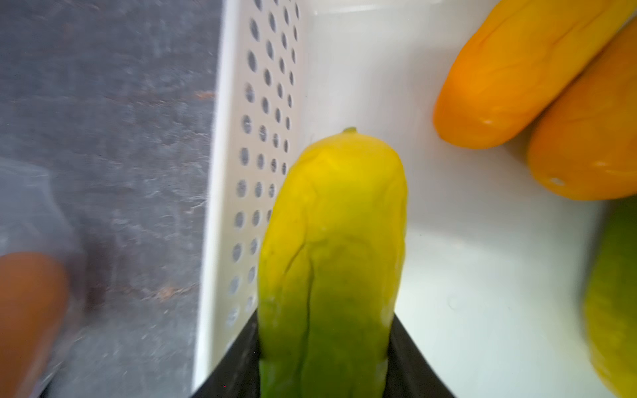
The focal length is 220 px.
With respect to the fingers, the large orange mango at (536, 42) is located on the right.
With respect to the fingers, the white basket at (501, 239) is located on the right.
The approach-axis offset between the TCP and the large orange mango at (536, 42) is 5.6 centimetres.
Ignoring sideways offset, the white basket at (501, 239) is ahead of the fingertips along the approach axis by 5.1 centimetres.
